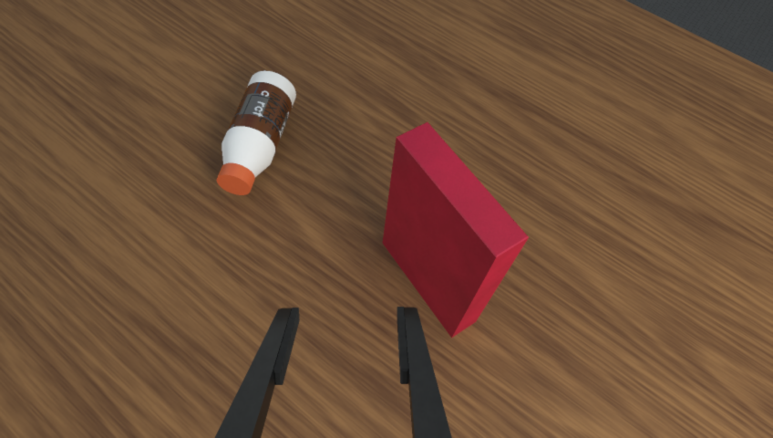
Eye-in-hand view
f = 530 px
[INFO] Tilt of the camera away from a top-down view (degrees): 31°
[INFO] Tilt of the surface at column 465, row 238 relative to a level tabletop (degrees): 90°
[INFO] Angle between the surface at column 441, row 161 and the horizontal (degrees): 0°
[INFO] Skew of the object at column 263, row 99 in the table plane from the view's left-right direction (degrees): 79°
